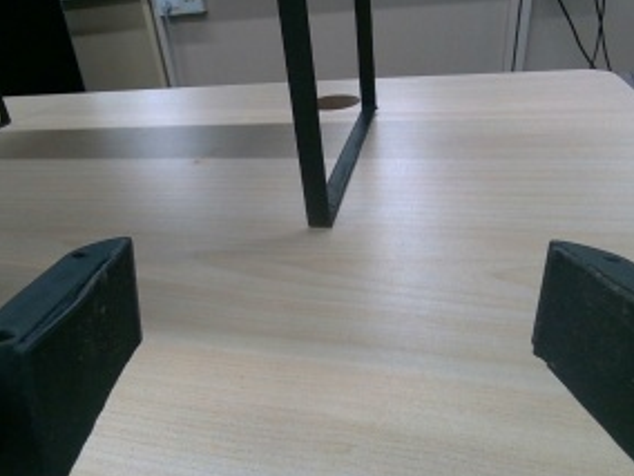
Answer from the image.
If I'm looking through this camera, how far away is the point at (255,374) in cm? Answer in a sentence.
The depth of the point at (255,374) is 21.9 cm.
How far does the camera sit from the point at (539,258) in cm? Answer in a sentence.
Seen from the camera, the point at (539,258) lies at a depth of 28.1 cm.
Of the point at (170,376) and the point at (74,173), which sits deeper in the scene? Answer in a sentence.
Given the point at (170,376) and the point at (74,173), the farther one from the lens is the point at (74,173).
